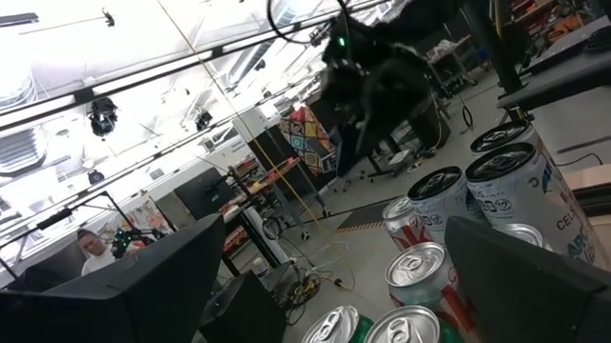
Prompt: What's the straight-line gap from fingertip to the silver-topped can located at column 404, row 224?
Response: 22.2 cm

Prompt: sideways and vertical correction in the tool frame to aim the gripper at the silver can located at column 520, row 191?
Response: right 14.3 cm, down 3.2 cm

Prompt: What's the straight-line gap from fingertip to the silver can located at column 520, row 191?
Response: 18.2 cm

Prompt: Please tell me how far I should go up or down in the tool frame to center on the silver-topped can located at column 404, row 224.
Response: down 9.8 cm

